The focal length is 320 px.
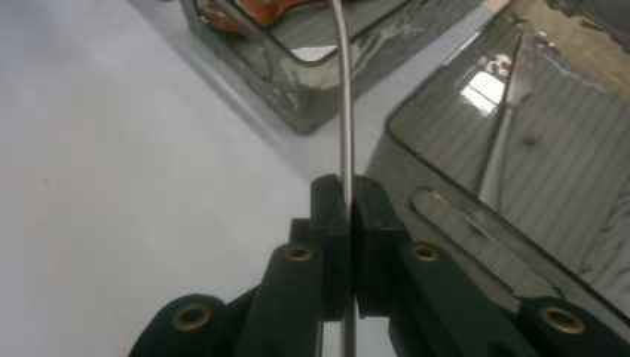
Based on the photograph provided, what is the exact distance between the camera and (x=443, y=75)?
7.86 inches

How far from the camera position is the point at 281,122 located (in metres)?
0.246

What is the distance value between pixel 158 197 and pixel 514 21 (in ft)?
1.153

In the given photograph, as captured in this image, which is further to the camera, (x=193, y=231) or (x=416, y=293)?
(x=193, y=231)

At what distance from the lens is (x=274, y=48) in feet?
0.595

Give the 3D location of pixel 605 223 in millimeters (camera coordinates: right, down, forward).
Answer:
(210, 33, 232)

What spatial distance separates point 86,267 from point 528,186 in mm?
305

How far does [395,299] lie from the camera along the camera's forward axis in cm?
7.3

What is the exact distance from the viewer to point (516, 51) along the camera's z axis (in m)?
0.294

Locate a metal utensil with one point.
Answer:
(342,89)

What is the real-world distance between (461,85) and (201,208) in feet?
0.757

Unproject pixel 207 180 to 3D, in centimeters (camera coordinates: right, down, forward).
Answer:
(-7.4, 0.1, 22.3)

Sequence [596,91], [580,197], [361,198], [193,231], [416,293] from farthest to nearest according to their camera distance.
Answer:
[596,91], [580,197], [193,231], [361,198], [416,293]

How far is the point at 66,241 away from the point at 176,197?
0.228 feet

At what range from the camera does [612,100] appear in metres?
0.282

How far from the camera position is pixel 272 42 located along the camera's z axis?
7.04 inches

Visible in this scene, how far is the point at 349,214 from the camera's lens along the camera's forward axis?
8.6 cm

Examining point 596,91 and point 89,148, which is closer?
point 89,148
